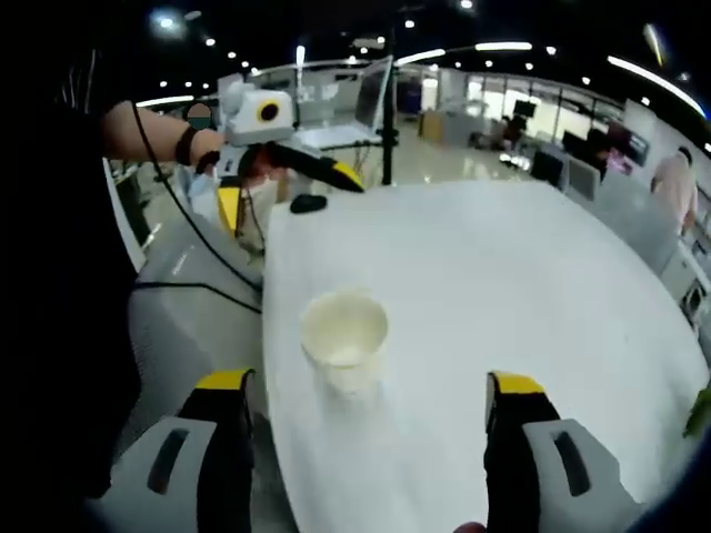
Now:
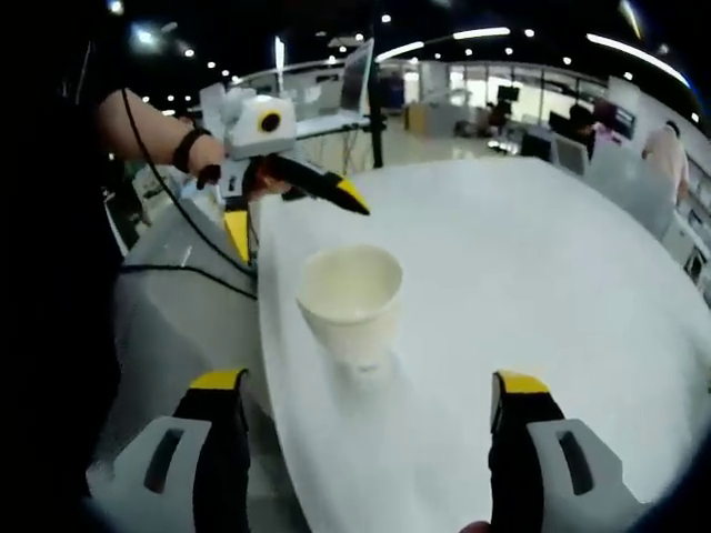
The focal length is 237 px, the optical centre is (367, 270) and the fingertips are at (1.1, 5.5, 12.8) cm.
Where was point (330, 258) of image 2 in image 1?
[328, 302]
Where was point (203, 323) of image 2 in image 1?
[213, 336]
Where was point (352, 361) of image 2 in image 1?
[340, 385]
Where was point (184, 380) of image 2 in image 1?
[192, 381]
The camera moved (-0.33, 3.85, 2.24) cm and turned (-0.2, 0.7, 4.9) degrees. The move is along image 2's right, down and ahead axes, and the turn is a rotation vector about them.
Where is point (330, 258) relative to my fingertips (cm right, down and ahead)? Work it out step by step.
Same point in image 1: (328, 302)
Lens distortion: small
Corrected for the turn = (328, 302) rotated by (0.2, -0.7, -4.9) degrees = (328, 305)
Disparity in y = 305 - 258 = 47 px
Pixels from centre = 305 - 270 = 35 px
Depth = (focal length * move down - pixels from centre * move ahead) / disparity = (237 * 3.85 - 35 * 2.24) / 47 = (912.45 - 78.4) / 47 = 834.05 / 47 = 17.7 cm
Right of the camera = (x - centre x) * depth / focal length = (330 - 367) * 17.7 / 237 = -2.8 cm
Down from the camera = (y - centre y) * depth / focal length = (258 - 270) * 17.7 / 237 = -0.9 cm
Offset = (right, down, depth) - fingertips = (-2.8, -0.9, 17.7) - (1.1, 5.5, 12.8) = (-3.9, -6.4, 4.9) cm
Between the fingers? no
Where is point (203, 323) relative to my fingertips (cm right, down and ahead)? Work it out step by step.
Same point in image 1: (213, 336)
Lens distortion: too large to triangulate
Depth by eye: about 21.6 cm
Right of the camera: about -18.6 cm
Down from the camera: about 6.0 cm
Offset = (right, down, depth) - fingertips = (-18.6, 6.0, 21.6) - (1.1, 5.5, 12.8) = (-19.7, 0.5, 8.8) cm
Between the fingers? no
